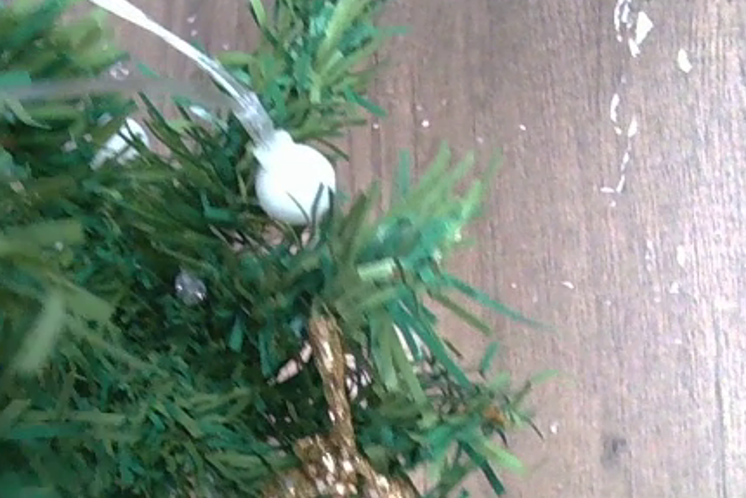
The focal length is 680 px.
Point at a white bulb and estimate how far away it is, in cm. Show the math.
Location: (295, 183)
Edge pixels: (294, 140), (298, 224)
Apparent size = √((298 - 294)² + (224 - 140)²) = 84 px
Actual size ≈ 1.6 cm
Distance from the camera = focal length × actual size / apparent size = 680 × 1.6 / 84 = 13.0 cm
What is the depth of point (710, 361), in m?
0.308
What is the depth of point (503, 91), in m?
0.344
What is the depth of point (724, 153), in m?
0.310
